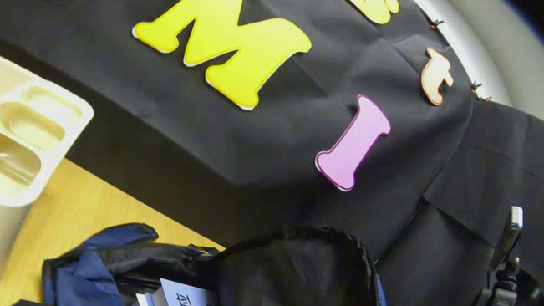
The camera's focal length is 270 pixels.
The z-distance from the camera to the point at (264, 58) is 60.1cm.
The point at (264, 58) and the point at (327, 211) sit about 48.3cm from each other.
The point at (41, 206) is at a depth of 28.5cm.
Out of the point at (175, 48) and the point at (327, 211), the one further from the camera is the point at (327, 211).
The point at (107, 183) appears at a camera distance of 49.3cm.
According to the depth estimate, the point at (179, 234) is 55.1cm from the camera.
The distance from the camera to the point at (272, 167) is 65.7cm.
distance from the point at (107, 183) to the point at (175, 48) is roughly 37.2cm
